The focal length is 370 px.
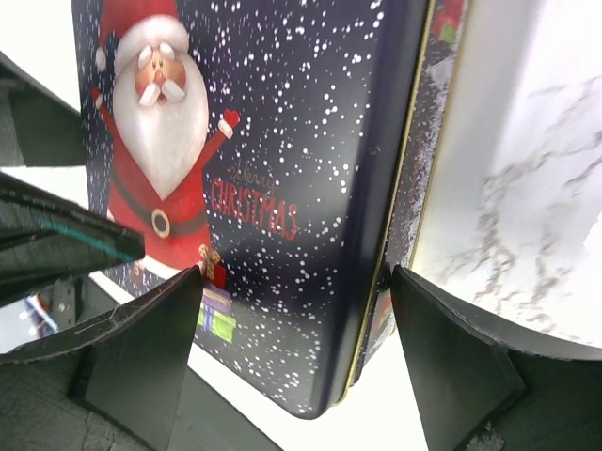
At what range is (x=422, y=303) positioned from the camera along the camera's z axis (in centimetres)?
11.2

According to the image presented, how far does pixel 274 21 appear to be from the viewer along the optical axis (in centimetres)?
10.6

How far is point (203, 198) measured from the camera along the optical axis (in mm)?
141

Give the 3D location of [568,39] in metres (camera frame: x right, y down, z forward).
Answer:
(0.090, -0.063, 0.122)

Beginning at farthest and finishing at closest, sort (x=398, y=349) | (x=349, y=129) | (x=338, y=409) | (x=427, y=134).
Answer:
(x=338, y=409), (x=398, y=349), (x=427, y=134), (x=349, y=129)

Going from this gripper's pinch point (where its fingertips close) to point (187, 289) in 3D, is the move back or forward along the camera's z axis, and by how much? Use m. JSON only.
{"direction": "back", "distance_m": 0.018}

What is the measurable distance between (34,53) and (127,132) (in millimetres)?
253

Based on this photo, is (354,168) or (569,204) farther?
(569,204)

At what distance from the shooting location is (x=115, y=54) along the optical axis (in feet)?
0.509

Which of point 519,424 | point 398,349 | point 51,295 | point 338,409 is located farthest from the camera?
point 51,295

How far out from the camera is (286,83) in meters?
0.109

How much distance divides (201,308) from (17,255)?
7.1cm

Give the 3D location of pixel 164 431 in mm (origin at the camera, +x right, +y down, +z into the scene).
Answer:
(-40, 61, 108)

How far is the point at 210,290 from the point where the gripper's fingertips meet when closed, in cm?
3.5

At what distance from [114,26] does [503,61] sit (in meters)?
0.155

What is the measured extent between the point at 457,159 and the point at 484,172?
1.2cm

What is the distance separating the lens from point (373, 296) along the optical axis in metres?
0.123

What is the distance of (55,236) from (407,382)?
0.571 ft

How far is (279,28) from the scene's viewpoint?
10.6 cm

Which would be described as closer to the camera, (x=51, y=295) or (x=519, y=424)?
(x=519, y=424)

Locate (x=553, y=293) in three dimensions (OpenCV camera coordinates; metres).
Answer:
(0.099, 0.026, 0.142)

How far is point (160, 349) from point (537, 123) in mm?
148

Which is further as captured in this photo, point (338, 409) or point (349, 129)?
point (338, 409)

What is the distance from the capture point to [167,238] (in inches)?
6.29

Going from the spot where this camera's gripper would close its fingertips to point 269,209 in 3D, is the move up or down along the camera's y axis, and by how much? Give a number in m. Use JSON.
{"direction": "up", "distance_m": 0.026}

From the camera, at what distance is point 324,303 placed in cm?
11.8

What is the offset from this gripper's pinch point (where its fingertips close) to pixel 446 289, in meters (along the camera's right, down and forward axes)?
(0.068, 0.008, 0.016)
